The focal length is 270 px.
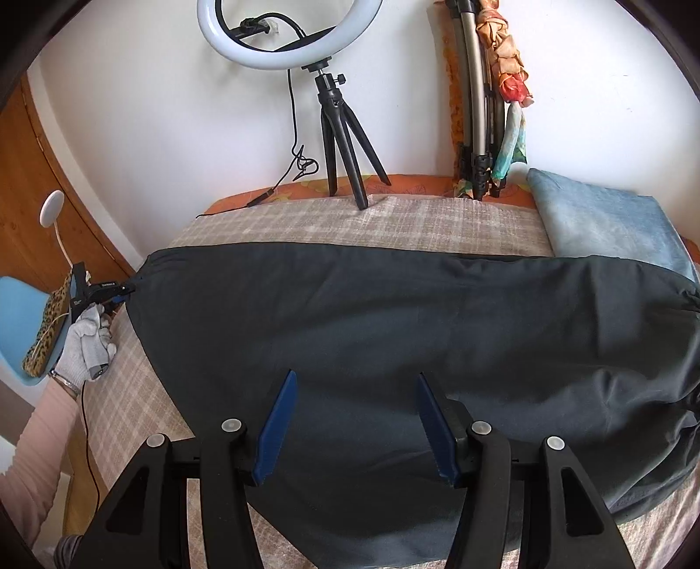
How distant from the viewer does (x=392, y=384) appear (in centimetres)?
19.8

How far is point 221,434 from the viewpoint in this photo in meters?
0.068

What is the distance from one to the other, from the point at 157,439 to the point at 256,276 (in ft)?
0.918

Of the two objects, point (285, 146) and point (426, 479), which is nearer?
point (426, 479)

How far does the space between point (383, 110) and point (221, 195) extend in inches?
20.11

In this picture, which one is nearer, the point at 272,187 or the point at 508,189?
the point at 508,189

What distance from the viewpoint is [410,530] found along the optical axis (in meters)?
0.125

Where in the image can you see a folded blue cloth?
[613, 223]

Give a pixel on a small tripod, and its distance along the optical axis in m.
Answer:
(345, 152), 0.325 m

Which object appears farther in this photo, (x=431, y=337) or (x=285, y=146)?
(x=285, y=146)

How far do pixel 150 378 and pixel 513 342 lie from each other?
1.354 feet

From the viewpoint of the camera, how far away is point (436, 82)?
0.892ft

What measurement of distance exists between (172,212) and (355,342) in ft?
3.158

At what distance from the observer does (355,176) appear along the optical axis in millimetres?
344

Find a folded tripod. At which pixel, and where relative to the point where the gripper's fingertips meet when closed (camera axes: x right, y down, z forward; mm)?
(477, 110), offset (144, -261, 100)

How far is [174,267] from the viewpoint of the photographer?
1.397 ft

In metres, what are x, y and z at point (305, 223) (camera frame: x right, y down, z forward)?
(-0.071, -0.118, 0.384)

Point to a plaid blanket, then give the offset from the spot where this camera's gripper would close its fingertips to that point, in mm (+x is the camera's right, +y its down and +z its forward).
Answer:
[350, 219], offset (-5, -148, 222)

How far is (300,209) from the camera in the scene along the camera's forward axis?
41.5 centimetres

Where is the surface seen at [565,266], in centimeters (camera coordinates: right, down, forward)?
(18.7, -3.2, 18.1)

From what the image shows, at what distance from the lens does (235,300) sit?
307 millimetres
